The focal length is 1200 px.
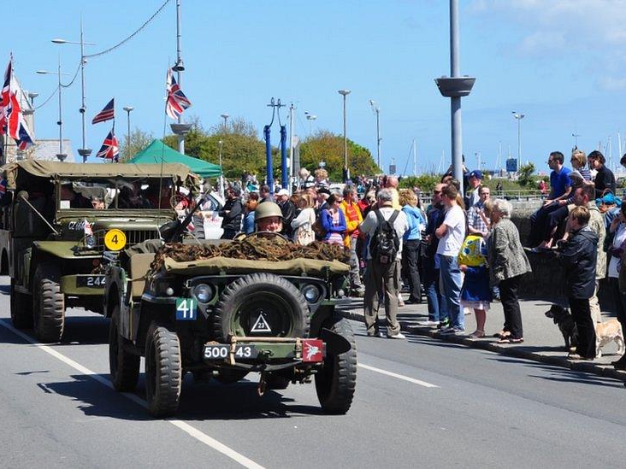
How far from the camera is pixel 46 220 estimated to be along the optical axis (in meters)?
17.1

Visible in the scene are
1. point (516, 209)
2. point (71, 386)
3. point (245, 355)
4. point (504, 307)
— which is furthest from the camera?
point (516, 209)

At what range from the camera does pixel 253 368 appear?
977 centimetres

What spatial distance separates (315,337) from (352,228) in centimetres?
1094

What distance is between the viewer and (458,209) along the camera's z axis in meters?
16.6

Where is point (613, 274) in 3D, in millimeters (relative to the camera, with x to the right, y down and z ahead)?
(3504, 468, 14036)

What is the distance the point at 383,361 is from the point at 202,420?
4.25m

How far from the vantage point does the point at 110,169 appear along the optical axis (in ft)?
57.5

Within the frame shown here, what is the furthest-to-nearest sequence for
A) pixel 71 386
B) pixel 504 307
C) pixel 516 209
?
pixel 516 209, pixel 504 307, pixel 71 386

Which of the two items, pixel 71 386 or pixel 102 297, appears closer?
pixel 71 386

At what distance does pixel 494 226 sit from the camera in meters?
15.2

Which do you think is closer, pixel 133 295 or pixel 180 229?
pixel 133 295

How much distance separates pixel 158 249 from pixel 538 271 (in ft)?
38.0

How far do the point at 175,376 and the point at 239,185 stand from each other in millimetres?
30272

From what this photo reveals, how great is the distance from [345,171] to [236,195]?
2496 cm

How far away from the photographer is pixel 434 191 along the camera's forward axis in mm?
18315

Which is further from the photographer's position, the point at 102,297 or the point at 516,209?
the point at 516,209

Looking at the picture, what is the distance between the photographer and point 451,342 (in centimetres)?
1611

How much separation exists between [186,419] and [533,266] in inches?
462

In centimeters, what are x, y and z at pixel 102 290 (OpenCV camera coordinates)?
(-271, 73, 1546)

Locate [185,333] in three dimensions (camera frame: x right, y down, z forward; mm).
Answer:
(-1089, 845, 10248)

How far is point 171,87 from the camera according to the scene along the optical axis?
3565 centimetres

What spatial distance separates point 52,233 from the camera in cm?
1695
